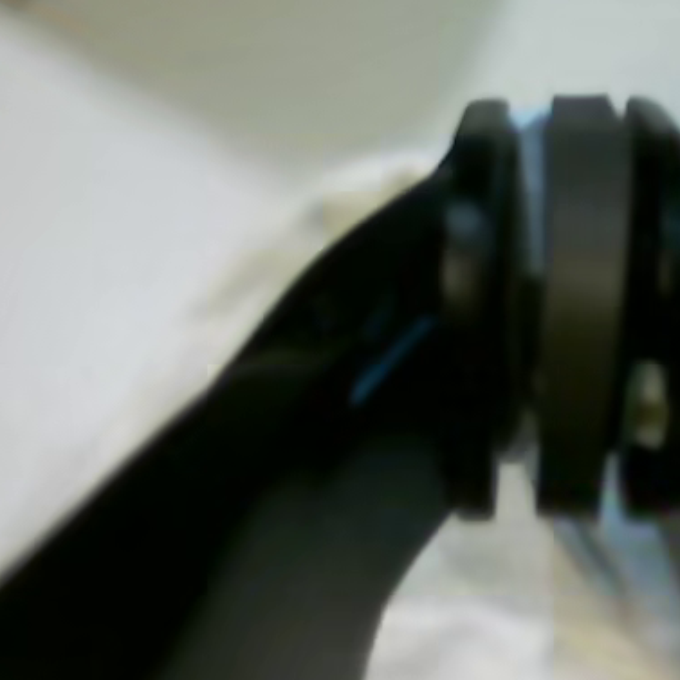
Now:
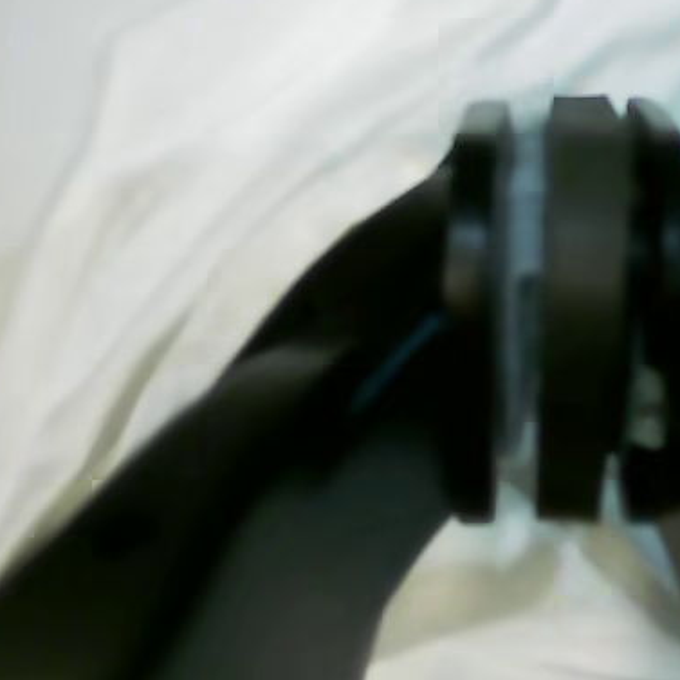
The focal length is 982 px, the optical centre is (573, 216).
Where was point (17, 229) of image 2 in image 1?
out of view
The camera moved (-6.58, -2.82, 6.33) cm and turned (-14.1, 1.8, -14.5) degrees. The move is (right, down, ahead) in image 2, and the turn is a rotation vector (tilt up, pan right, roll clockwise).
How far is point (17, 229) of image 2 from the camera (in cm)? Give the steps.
In image 1: out of view, so can't triangulate
Estimated depth ≈ 19.5 cm
